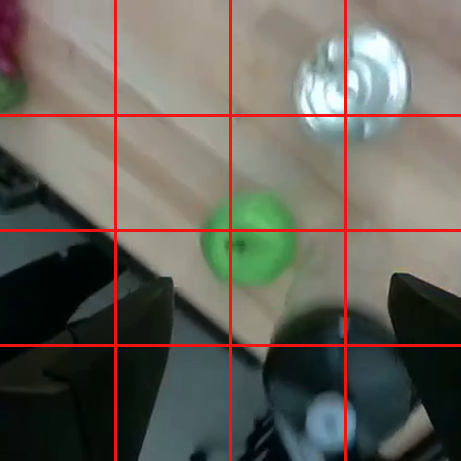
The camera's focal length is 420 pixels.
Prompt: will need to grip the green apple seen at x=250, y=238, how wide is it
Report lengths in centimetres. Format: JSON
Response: {"value_cm": 7.7}

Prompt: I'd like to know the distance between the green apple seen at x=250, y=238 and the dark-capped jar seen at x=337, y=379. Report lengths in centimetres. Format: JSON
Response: {"value_cm": 15.9}

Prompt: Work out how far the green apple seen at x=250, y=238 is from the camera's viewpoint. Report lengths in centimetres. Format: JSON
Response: {"value_cm": 32.0}

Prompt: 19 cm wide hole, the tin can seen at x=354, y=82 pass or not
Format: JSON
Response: {"value": true}

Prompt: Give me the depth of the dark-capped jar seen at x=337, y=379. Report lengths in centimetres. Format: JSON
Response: {"value_cm": 17.6}

